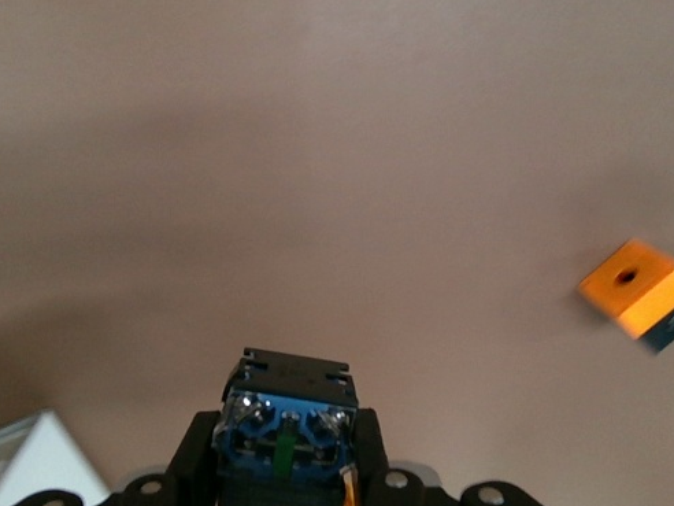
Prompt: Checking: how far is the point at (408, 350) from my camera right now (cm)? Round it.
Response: 58 centimetres

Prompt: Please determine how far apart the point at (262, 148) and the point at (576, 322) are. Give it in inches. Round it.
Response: 15 inches

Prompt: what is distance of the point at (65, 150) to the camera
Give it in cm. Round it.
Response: 47 centimetres

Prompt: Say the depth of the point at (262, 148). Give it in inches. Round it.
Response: 19 inches

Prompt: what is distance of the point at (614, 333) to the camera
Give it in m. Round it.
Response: 0.60 metres

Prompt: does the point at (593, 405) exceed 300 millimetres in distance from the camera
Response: yes

